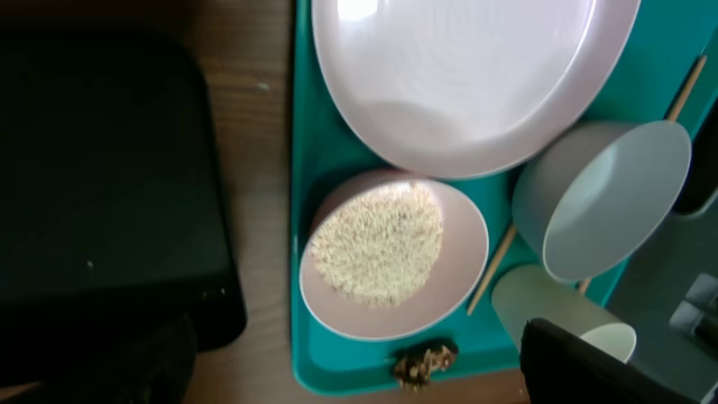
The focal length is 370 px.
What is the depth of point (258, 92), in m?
0.204
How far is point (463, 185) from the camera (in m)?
0.263
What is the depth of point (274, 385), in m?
0.321
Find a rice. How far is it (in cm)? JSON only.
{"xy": [377, 240], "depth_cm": 24.8}
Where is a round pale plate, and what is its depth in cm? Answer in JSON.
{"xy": [462, 77], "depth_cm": 22.2}
